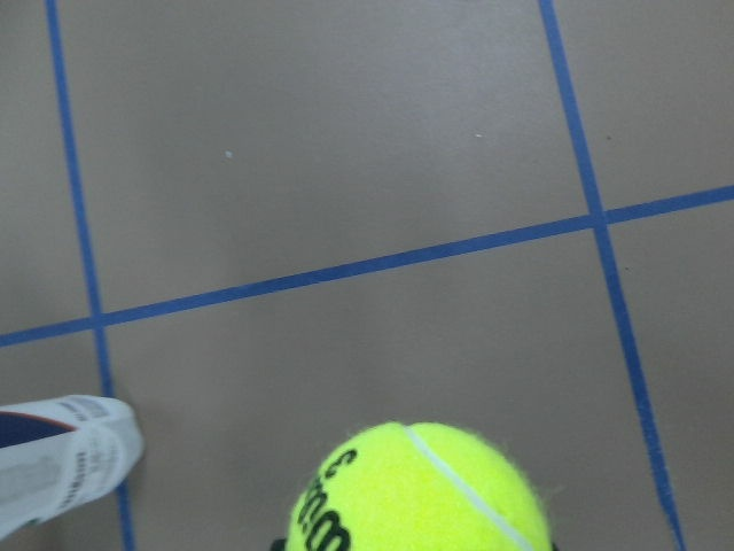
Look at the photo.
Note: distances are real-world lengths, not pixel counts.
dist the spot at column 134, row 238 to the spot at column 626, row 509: 42.0 centimetres
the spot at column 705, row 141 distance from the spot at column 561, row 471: 25.6 centimetres
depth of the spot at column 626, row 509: 36.4 centimetres
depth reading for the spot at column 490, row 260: 39.0 centimetres
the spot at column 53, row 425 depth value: 34.0 centimetres
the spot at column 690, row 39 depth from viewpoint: 38.5 centimetres
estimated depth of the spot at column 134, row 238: 42.9 centimetres
